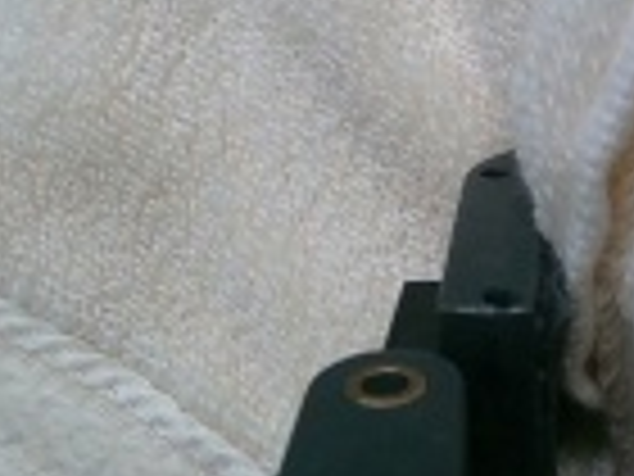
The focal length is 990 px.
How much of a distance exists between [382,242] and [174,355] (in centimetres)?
2.4

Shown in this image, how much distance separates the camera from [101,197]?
0.378 feet

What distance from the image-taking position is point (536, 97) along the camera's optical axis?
8.6 centimetres

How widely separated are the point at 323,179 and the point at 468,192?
2.0 centimetres

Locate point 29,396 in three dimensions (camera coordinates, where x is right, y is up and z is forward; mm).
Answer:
(-28, -16, 111)

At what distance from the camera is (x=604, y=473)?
8.5 centimetres

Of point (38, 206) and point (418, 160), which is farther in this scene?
point (38, 206)

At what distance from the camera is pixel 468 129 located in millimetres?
95

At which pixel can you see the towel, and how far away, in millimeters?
[292,79], 109 millimeters

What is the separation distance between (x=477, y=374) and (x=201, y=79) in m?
0.054

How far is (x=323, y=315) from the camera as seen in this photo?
10.1 centimetres

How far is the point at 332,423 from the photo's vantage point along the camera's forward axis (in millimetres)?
66

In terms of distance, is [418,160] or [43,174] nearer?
[418,160]

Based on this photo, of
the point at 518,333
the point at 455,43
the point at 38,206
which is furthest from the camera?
the point at 38,206

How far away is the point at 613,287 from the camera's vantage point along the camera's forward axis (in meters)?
0.080

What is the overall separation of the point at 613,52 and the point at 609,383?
0.093ft

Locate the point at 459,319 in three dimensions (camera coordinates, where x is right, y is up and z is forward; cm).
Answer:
(1.1, -0.6, 7.4)

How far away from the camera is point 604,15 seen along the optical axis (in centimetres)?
7.8
